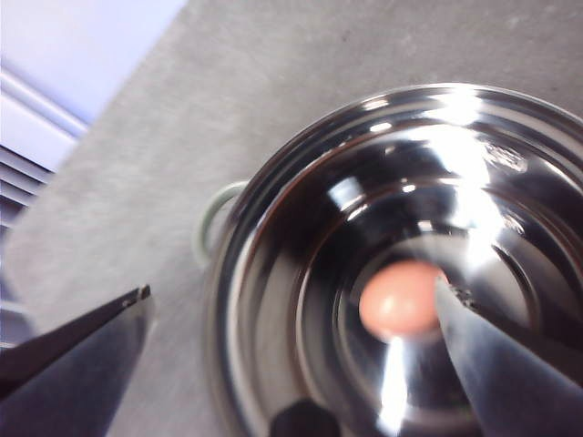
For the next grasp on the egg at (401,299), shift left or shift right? Right
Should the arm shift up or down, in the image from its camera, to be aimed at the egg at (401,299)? Down
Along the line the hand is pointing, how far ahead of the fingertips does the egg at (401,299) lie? Approx. 9.7 centimetres
